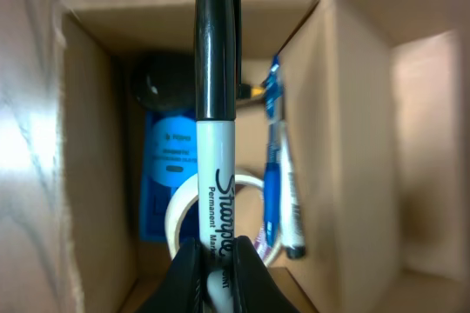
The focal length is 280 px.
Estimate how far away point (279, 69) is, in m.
0.218
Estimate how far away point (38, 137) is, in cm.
24.0
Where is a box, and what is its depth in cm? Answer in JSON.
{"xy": [348, 96], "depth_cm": 16.5}
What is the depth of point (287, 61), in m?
0.205
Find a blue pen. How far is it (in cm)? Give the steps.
Position in the image: (271, 190)
Edges: (270, 246), (274, 56)
Apparent size = sqrt((274 - 270)**2 + (246 - 56)**2) = 190 px
Actual size ~ 14.8 cm
Depth = focal length * actual size / apparent size = 280 * 14.8 / 190 = 21.8 cm
